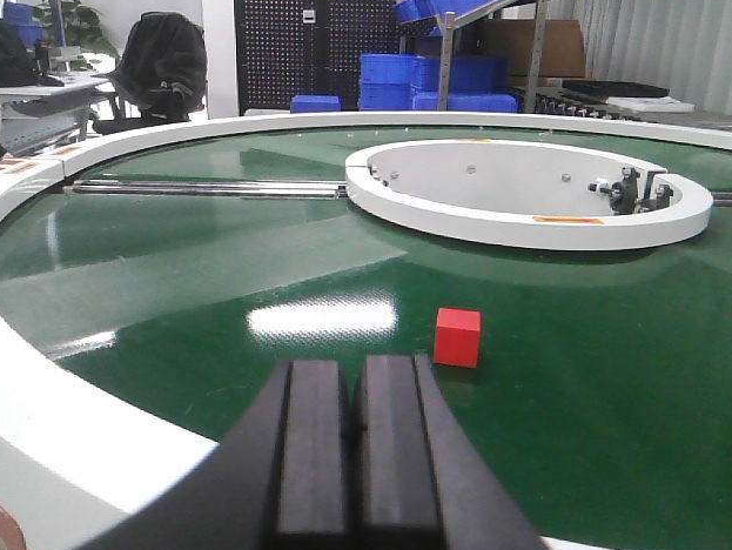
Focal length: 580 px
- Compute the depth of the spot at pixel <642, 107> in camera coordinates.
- 256.1 centimetres
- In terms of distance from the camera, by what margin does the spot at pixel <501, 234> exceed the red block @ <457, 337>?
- 26.1 centimetres
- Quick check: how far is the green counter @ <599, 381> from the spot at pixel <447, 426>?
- 41.4 centimetres
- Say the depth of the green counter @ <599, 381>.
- 47.1 centimetres
